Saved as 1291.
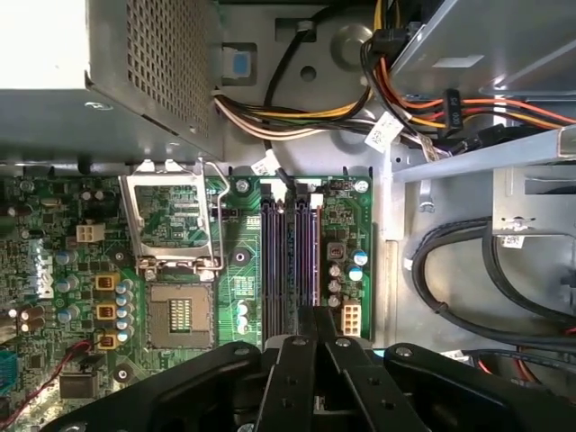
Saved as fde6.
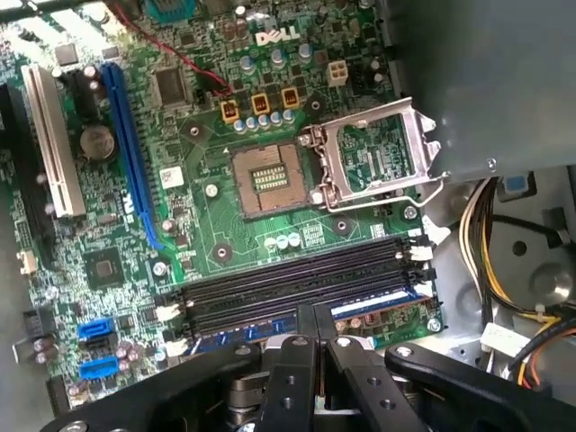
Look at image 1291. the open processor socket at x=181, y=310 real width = 3.9 centimetres
